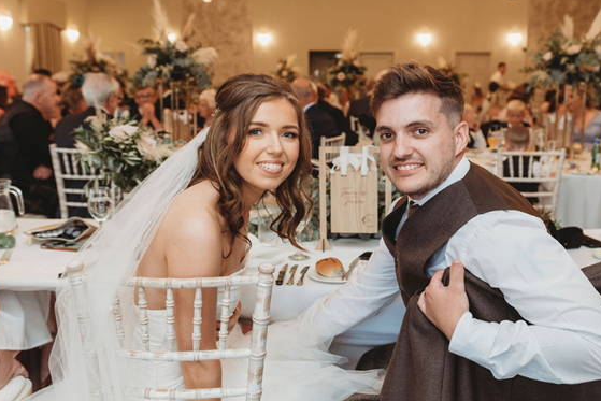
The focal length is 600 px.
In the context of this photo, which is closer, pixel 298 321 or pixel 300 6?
pixel 298 321

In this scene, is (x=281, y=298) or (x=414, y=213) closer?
(x=414, y=213)

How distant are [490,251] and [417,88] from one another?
0.41 m

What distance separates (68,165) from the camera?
3.93 meters

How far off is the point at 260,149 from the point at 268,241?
0.84m

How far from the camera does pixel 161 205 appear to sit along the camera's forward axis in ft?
5.22

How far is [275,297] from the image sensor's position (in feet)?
6.53

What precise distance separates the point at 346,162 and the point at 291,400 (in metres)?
0.90

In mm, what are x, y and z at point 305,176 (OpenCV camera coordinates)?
(17, -76, 1899)

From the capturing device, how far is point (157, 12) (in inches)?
202

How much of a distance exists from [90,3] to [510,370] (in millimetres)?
13086

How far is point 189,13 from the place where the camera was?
12.6m

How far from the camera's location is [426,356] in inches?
48.2

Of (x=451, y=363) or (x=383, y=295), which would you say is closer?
(x=451, y=363)

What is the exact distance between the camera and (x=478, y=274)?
4.26ft

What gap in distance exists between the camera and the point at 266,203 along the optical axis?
2498 mm

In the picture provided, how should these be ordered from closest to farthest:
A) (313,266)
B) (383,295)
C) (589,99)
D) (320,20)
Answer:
(383,295)
(313,266)
(589,99)
(320,20)

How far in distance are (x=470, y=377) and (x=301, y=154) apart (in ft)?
2.75

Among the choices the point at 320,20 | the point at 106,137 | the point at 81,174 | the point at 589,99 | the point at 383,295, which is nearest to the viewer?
the point at 383,295

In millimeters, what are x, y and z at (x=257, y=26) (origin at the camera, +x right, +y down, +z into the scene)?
(-911, -3694, 12565)

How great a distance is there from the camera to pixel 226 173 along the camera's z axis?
1643 mm

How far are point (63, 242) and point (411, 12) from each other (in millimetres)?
11145

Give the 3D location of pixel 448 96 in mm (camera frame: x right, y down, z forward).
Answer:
(354, -249, 1408)
